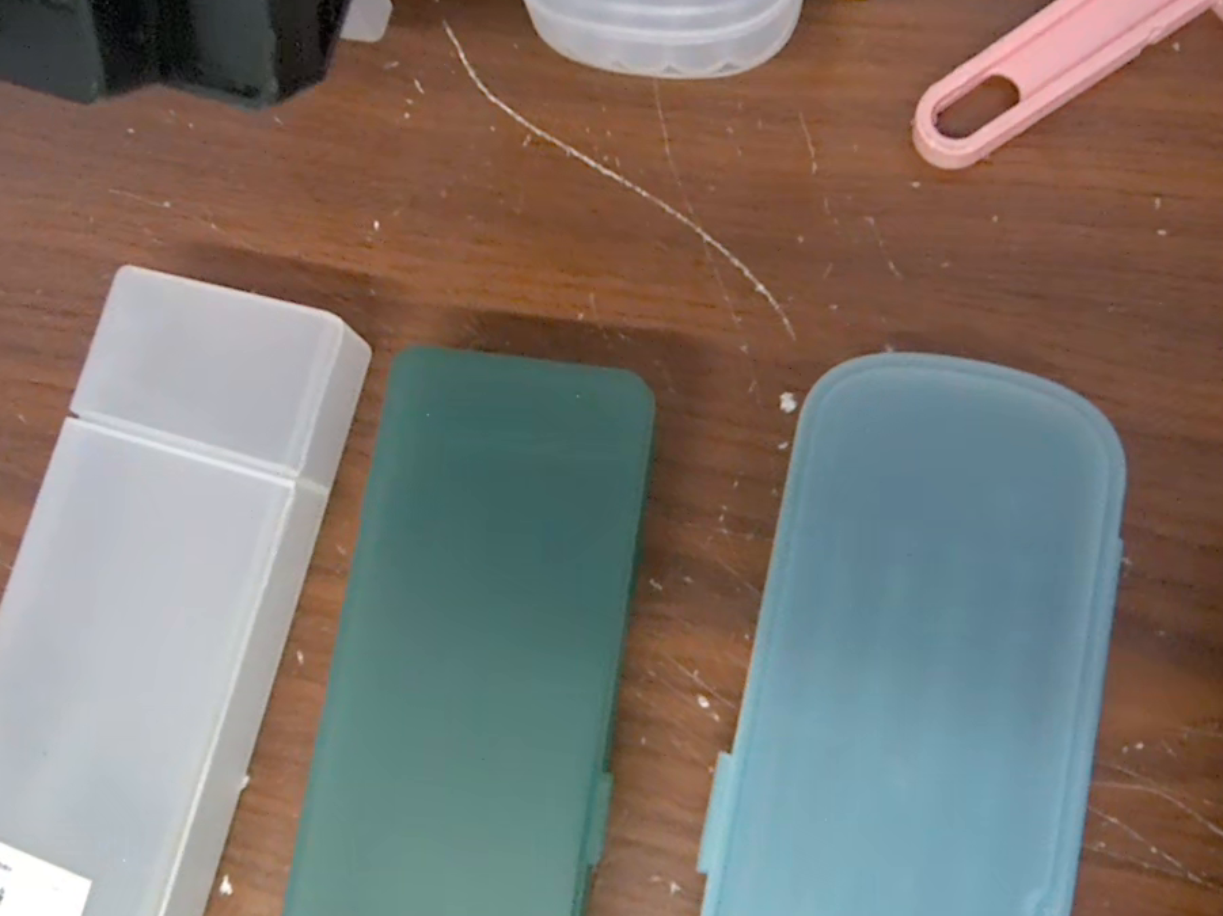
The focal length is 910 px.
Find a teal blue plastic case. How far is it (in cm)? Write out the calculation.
Pixel: (907, 767)
Opposite edges: (710, 806), (1077, 859)
Size in pixels = sqrt((1077 - 710)^2 + (859 - 806)^2) = 371 px
Actual size ≈ 7.9 cm
Distance = focal length * actual size / size in pixels = 910 * 7.9 / 371 = 19.4 cm
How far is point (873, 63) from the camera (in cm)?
26.2
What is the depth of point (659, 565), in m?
0.243
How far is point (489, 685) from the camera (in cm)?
22.2
